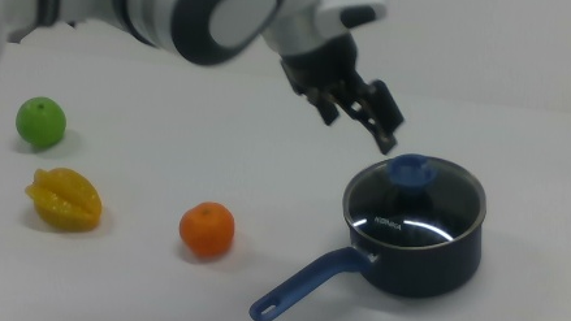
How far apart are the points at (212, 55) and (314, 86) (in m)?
0.16
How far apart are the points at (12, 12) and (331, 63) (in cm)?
30.1
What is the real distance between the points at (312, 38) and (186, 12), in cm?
14.9
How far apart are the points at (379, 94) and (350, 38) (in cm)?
6.2
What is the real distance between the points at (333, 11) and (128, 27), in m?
0.19
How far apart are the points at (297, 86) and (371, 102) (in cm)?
13.3
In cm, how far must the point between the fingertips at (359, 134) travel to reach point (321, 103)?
5.5
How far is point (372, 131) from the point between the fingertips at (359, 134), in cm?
6.9
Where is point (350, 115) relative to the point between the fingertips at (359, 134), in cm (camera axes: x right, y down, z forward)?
-1.9, -2.2, -7.0
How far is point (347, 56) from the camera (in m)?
0.78
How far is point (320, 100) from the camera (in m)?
0.90
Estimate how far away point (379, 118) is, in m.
0.79
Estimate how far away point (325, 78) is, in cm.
78.0
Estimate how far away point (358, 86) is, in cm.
79.0
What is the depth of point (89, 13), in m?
0.72
